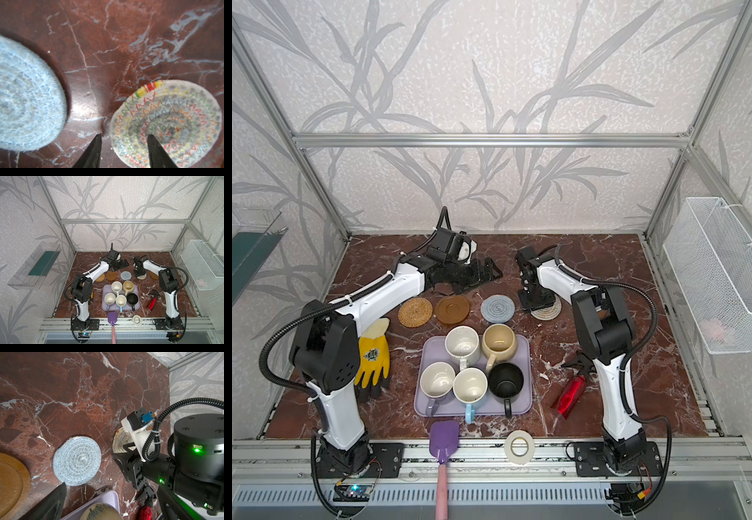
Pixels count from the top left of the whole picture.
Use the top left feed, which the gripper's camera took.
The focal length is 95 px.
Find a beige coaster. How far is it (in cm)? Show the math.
Location: (166, 123)
Opposite edges: (110, 124), (221, 124)
Size in pixels = 221 - 110 = 111 px
Physical size ≈ 10.9 cm
Distance = focal length * physical size / size in pixels = 95 * 10.9 / 111 = 9.3 cm
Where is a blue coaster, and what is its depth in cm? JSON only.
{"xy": [21, 93], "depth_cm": 8.0}
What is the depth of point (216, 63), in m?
0.080
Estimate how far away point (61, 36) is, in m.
0.074
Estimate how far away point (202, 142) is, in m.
0.097
